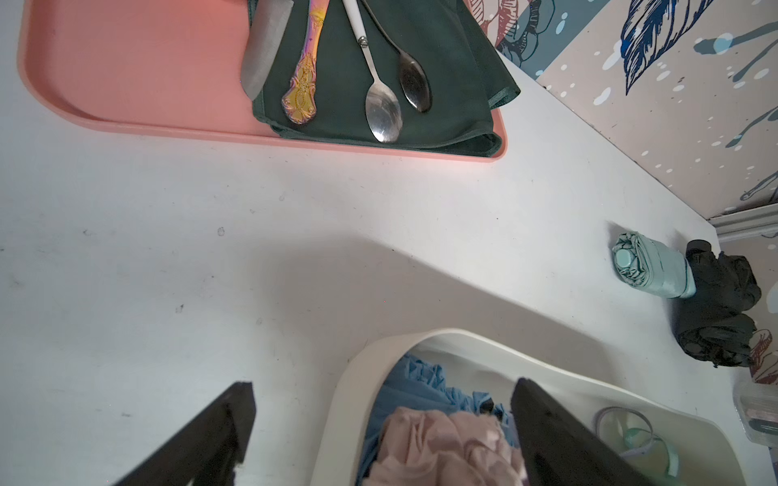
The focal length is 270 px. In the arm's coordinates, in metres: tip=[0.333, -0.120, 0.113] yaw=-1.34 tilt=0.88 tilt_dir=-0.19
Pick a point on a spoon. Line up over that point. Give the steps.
Spoon: at (382, 105)
Where the gripper would land: (317, 363)
Error right in the image ≈ 0.040 m
Error up in the image ≈ 0.201 m
Image right, in the arm's axes = (cos(yaw), sin(yaw)) = (cos(-1.34), sin(-1.34)) = (0.229, -0.973)
Image up, in the arm's axes = (-sin(yaw), cos(yaw)) = (0.973, 0.229)
Move = error right × image right + error up × image up = 0.040 × (0.229, -0.973) + 0.201 × (0.973, 0.229) = (0.205, 0.007) m
Target = tip + move = (0.333, -0.120) + (0.205, 0.007) = (0.538, -0.113) m
Length of the move = √(0.205² + 0.007²) = 0.205 m
Lined up before the move (within 0.02 m)? 0.205 ≥ 0.02, so no
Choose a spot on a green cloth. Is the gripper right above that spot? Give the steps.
Green cloth: at (652, 267)
Where the gripper would land: (317, 363)
Error right in the image ≈ 0.400 m
Error up in the image ≈ 0.089 m
Image right, in the arm's axes = (cos(yaw), sin(yaw)) = (cos(-1.34), sin(-1.34)) = (0.229, -0.973)
Image up, in the arm's axes = (-sin(yaw), cos(yaw)) = (0.973, 0.229)
Move = error right × image right + error up × image up = 0.400 × (0.229, -0.973) + 0.089 × (0.973, 0.229) = (0.178, -0.369) m
Target = tip + move = (0.333, -0.120) + (0.178, -0.369) = (0.511, -0.489) m
Length of the move = √(0.178² + (-0.369)²) = 0.410 m
Lined up (within 0.02 m)? 0.410 ≥ 0.02, so no
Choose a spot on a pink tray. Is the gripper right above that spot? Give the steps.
Pink tray: at (122, 66)
Where the gripper would land: (317, 363)
Error right in the image ≈ -0.137 m
Error up in the image ≈ 0.170 m
Image right, in the arm's axes = (cos(yaw), sin(yaw)) = (cos(-1.34), sin(-1.34)) = (0.229, -0.973)
Image up, in the arm's axes = (-sin(yaw), cos(yaw)) = (0.973, 0.229)
Move = error right × image right + error up × image up = -0.137 × (0.229, -0.973) + 0.170 × (0.973, 0.229) = (0.134, 0.172) m
Target = tip + move = (0.333, -0.120) + (0.134, 0.172) = (0.467, 0.052) m
Length of the move = √(0.134² + 0.172²) = 0.218 m
Lined up (within 0.02 m)? 0.218 ≥ 0.02, so no
